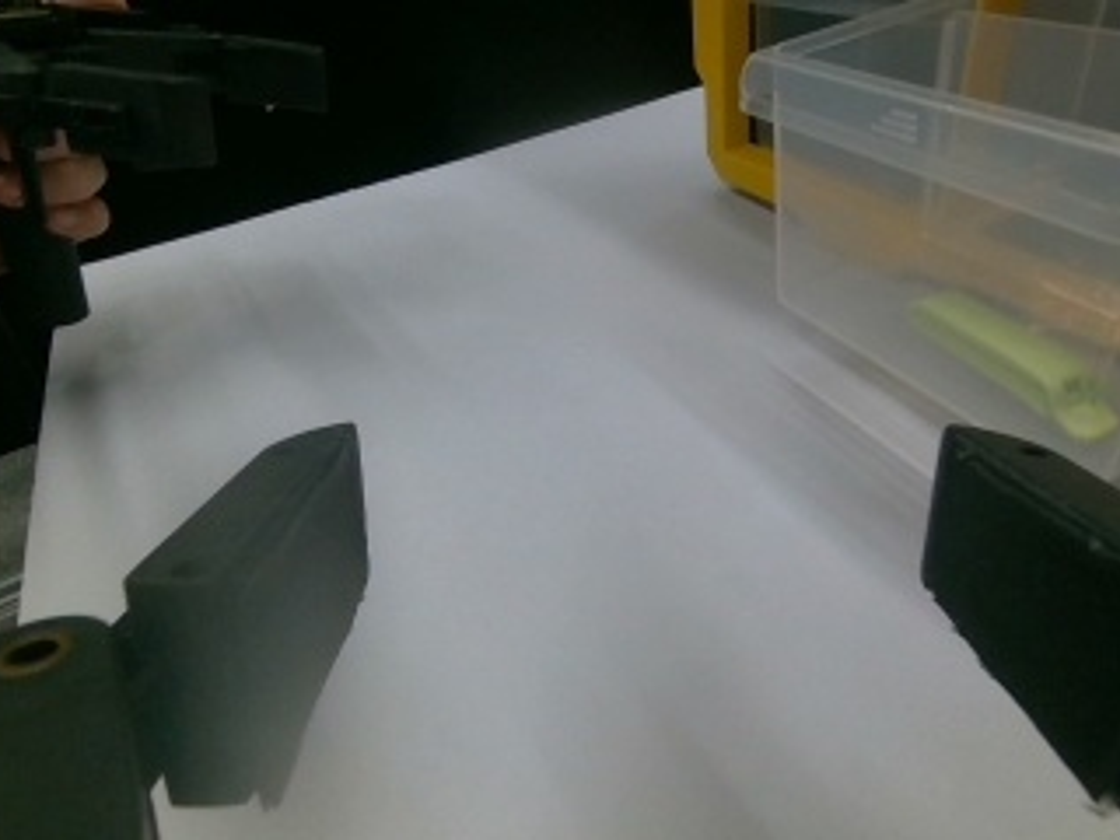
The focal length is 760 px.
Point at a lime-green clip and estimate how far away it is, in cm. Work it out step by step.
Position in the image: (1016, 358)
Opposite edges: (933, 299), (1114, 424)
Size in the image = √((1114 − 933)² + (424 − 299)²) = 220 px
Actual size ≈ 4.8 cm
Distance = focal length × actual size / size in the image = 760 × 4.8 / 220 = 16.6 cm
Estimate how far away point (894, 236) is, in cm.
19.1
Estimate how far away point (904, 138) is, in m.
0.17
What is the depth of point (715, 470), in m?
0.23
